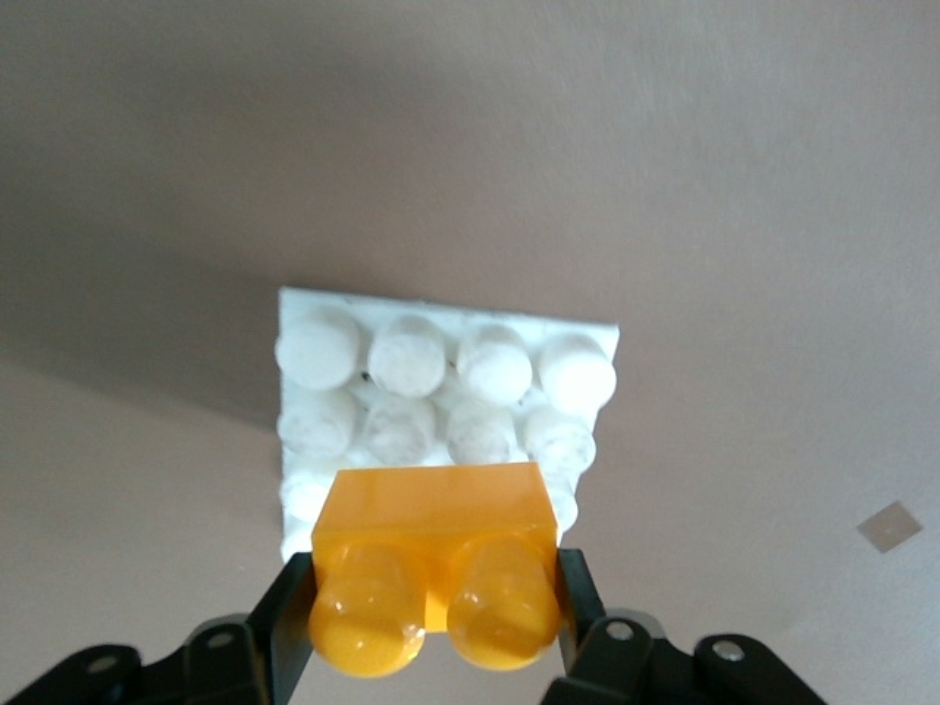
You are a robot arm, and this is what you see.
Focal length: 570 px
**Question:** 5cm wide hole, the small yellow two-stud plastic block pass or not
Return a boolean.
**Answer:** false

